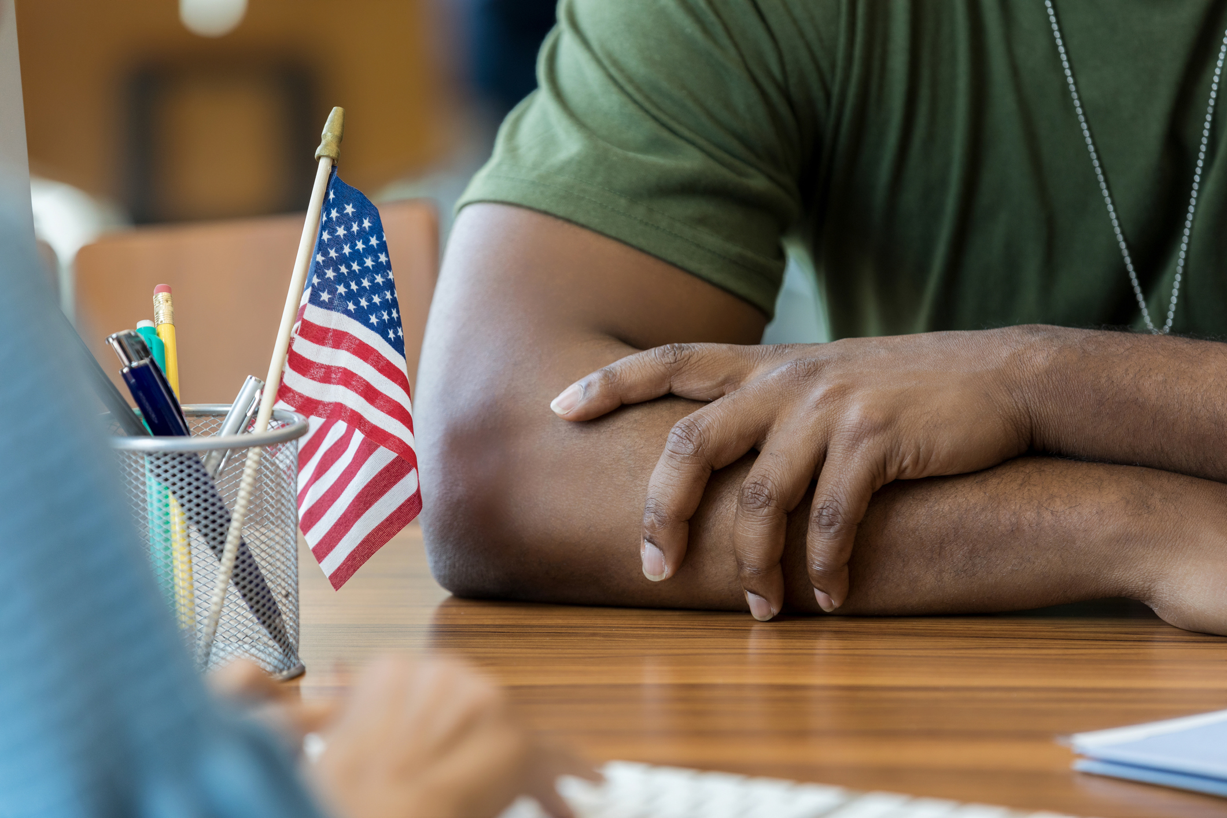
### Given 30 cm, is the green pen seen at (158,491) nearer the camera than that?
1) Yes
2) No
2) No

### i need the depth for the wooden flag pole
1) 16.8 cm
2) 36.4 cm
3) 79.0 cm
4) 7.7 cm
3) 79.0 cm

### From this vantage point, how far off is the mesh metal pencil cup?
1) 116.4 cm
2) 184.8 cm
3) 73.4 cm
3) 73.4 cm

